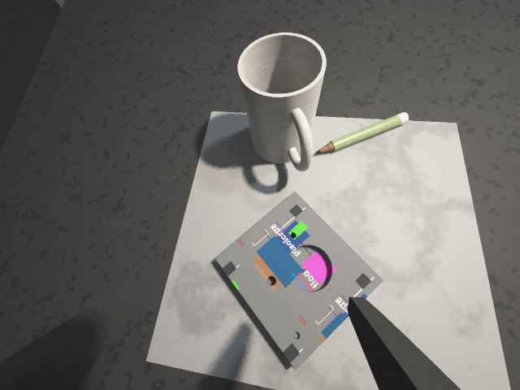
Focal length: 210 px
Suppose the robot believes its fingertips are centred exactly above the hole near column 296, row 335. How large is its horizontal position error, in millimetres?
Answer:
50
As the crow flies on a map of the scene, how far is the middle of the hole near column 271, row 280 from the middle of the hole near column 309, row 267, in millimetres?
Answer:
38
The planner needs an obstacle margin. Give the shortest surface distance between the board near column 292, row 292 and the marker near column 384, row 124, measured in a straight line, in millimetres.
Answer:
56
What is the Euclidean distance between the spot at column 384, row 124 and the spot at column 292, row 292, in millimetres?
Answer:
211
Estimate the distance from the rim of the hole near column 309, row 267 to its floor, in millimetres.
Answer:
8
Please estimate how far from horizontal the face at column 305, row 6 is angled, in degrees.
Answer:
0
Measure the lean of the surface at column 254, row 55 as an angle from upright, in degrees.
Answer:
0
